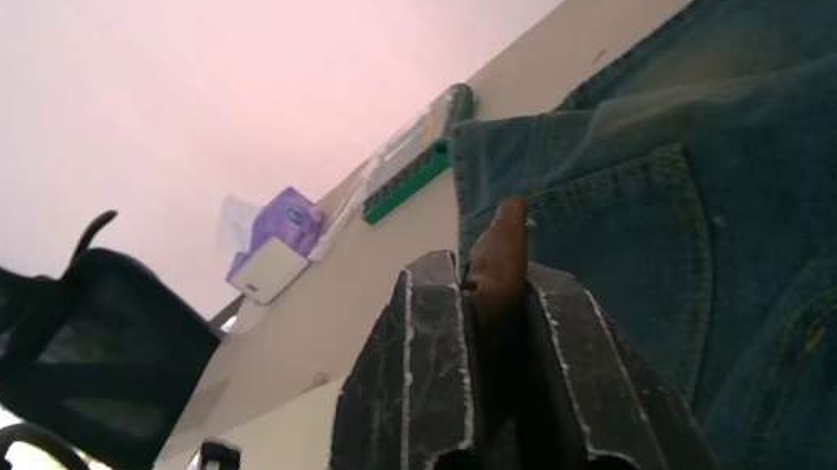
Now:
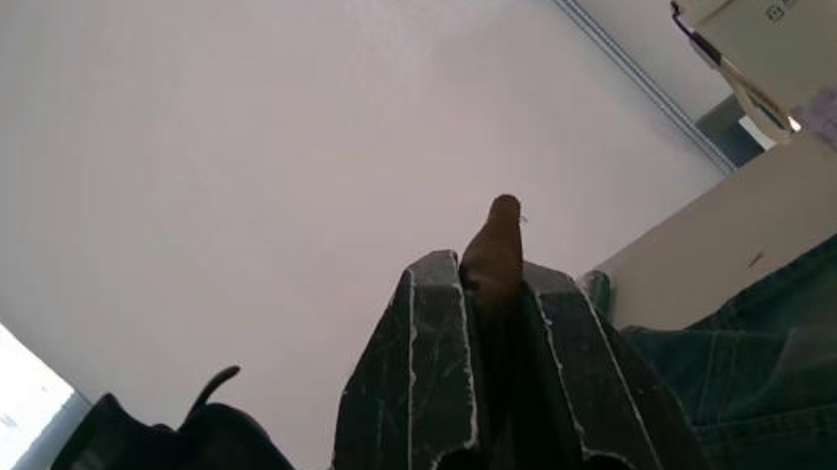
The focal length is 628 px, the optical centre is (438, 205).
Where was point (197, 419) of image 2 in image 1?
[79, 265]
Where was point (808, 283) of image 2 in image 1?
[636, 71]
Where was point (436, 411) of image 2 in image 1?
on the gripper
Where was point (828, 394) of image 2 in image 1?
[623, 154]
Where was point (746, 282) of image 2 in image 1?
[587, 78]
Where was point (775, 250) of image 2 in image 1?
[614, 45]
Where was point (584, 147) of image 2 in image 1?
out of view
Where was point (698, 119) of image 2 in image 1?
out of view
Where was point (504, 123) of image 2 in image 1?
out of view
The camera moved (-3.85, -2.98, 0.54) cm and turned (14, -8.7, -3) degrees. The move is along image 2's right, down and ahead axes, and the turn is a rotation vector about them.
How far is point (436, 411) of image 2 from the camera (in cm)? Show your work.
Match in image 1: it moves with the camera, so can't triangulate
Depth ≈ 6.0 cm
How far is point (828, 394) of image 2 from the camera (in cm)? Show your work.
Match in image 1: (623, 154)
Lens distortion: small
Corrected for the turn = (623, 154) rotated by (-14, 8.7, 3) degrees = (734, 324)
Shift in x = 734 - 828 = -94 px
Pixels from centre = 734 - 438 = 296 px
Depth = (focal length * move right - pixels from centre * move ahead) / shift = (628 * (-3.85) - 296 * 0.54) / (-94) = (-2417.8 - 159.84) / (-94) = -2577.64 / (-94) = 27.4 cm
